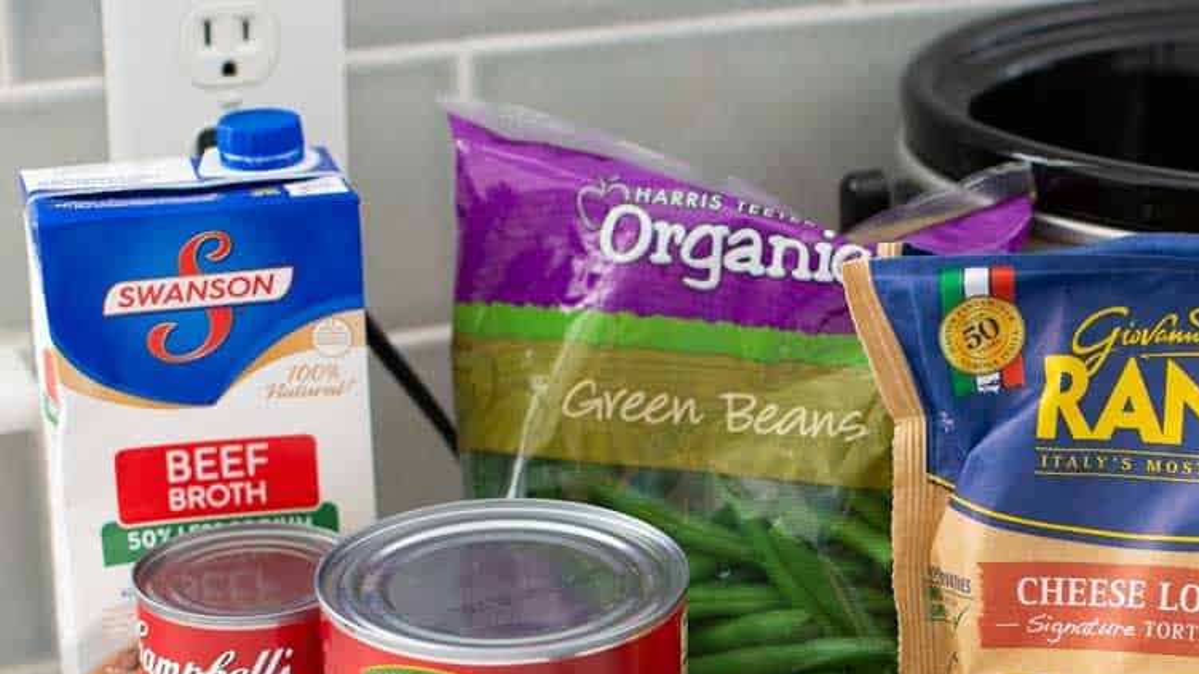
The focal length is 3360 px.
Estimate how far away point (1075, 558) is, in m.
0.953
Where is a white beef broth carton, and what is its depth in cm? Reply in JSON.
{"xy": [189, 387], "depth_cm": 95.7}
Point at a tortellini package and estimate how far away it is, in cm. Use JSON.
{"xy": [1132, 593], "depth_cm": 95.0}
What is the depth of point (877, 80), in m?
1.200
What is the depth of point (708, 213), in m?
1.008
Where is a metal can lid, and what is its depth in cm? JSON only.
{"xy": [502, 578], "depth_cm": 94.1}
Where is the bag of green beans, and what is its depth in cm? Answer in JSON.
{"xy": [703, 403], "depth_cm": 102.1}
